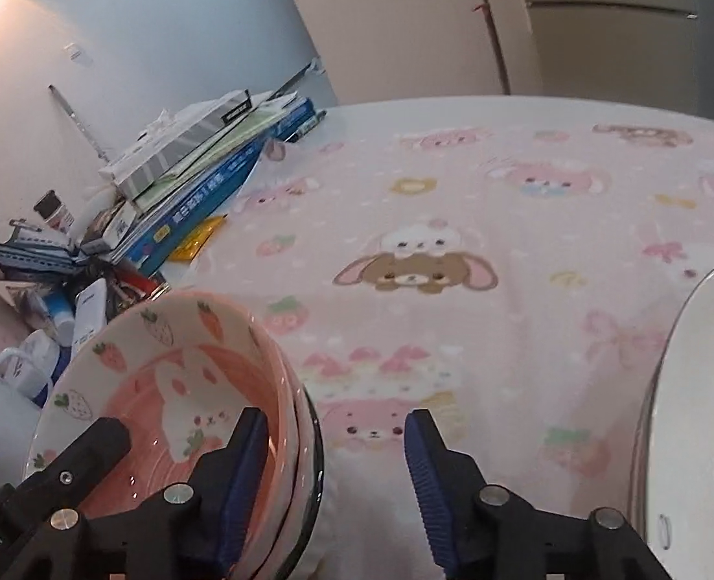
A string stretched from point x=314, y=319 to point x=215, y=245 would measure fifteen centimetres.
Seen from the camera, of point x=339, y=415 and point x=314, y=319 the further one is point x=314, y=319.
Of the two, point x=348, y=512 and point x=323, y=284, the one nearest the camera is point x=348, y=512.
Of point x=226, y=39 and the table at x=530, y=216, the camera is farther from point x=226, y=39.
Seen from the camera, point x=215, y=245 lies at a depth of thirty-three centimetres.
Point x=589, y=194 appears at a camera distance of twenty-three centimetres.
